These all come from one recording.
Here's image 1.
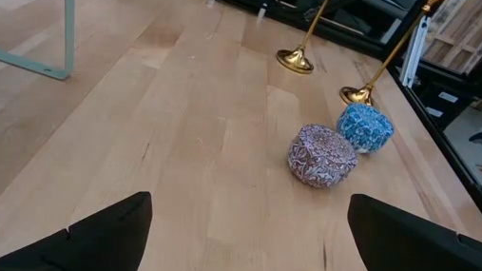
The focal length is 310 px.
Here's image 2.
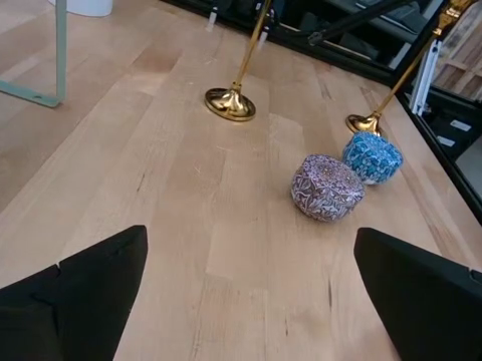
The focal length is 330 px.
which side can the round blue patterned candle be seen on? Right
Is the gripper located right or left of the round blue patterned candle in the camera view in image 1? Left
